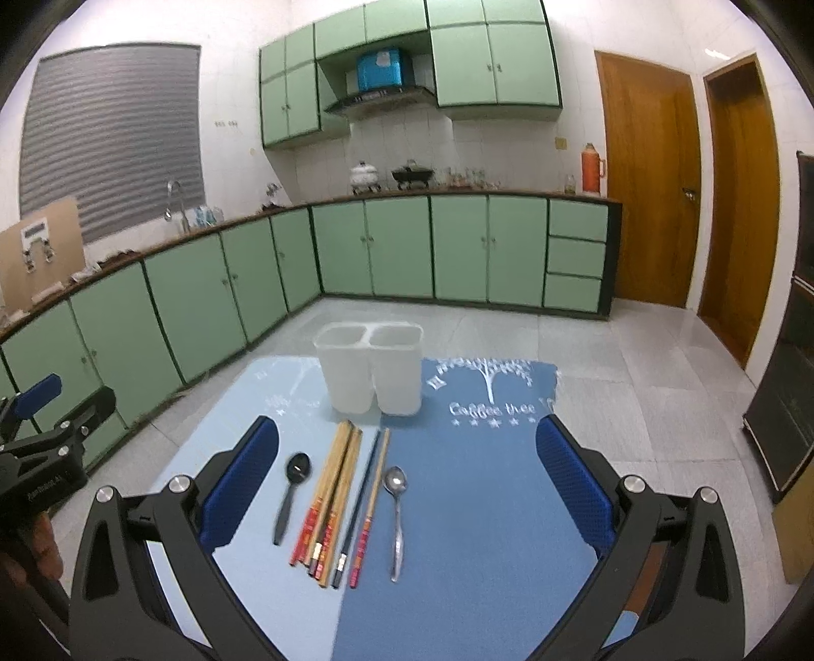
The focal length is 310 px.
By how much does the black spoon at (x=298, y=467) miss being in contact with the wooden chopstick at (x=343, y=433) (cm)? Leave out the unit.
1.6
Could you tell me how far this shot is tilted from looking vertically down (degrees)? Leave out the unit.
63
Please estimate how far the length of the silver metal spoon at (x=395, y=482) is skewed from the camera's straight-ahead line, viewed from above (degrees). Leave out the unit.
2
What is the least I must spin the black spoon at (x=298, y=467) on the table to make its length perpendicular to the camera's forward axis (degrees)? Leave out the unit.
82
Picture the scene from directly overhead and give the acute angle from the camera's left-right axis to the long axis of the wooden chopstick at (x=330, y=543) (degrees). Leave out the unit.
86
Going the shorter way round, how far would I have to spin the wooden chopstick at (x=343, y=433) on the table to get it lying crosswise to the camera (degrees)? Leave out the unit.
83
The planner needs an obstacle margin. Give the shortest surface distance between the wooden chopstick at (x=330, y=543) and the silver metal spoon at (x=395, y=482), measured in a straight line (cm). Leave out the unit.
4.2
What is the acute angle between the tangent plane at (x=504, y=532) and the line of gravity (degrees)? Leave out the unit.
90
